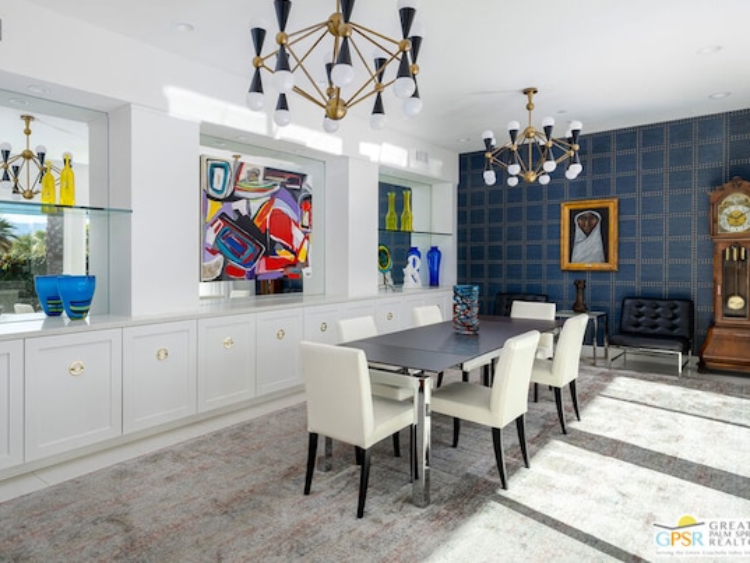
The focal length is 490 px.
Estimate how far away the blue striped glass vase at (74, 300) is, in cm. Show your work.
Edge pixels: (76, 275), (76, 320)
Real size ~ 32.1 cm
Apparent size = 320 - 275 = 45 px
Distance = focal length * real size / apparent size = 490 * 32.1 / 45 = 349.5 cm
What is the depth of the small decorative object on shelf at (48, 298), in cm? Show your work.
Edge pixels: (47, 275), (50, 316)
Real size ~ 30.1 cm
Apparent size = sqrt((50 - 47)**2 + (316 - 275)**2) = 41 px
Distance = focal length * real size / apparent size = 490 * 30.1 / 41 = 359.7 cm
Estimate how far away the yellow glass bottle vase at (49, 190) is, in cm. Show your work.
Edge pixels: (48, 161), (49, 214)
Real size ~ 38.3 cm
Apparent size = sqrt((49 - 48)**2 + (214 - 161)**2) = 53 px
Distance = focal length * real size / apparent size = 490 * 38.3 / 53 = 354.1 cm
